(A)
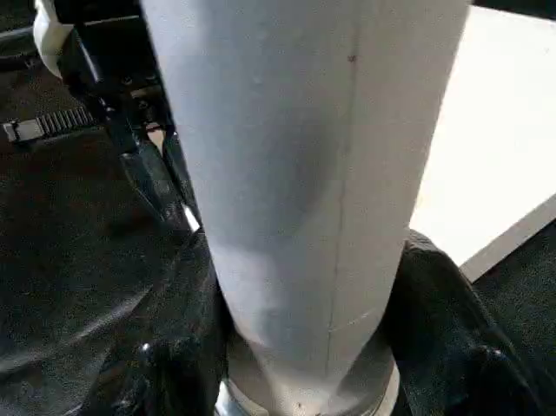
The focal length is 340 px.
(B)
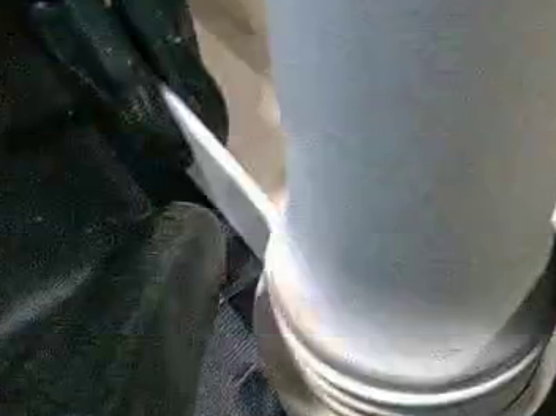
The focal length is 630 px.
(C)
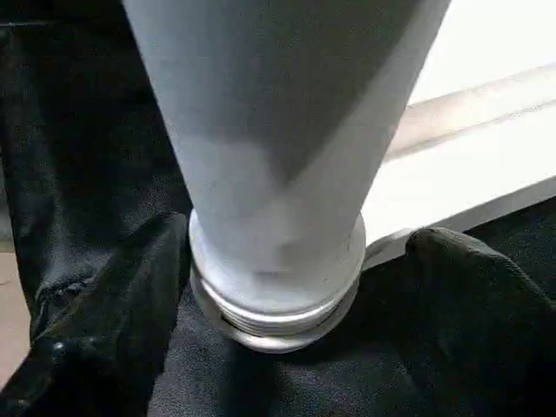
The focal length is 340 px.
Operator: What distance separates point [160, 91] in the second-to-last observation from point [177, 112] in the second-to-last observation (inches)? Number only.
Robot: 0.3
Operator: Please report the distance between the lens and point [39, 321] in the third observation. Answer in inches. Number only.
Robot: 5.4
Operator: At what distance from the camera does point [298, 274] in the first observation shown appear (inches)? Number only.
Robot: 2.4
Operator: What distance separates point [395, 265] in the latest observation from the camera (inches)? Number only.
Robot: 6.0
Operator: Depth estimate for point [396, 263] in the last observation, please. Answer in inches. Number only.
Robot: 6.1
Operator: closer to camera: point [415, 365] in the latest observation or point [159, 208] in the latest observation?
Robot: point [415, 365] in the latest observation
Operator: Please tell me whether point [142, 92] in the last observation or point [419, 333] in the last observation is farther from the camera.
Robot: point [142, 92] in the last observation
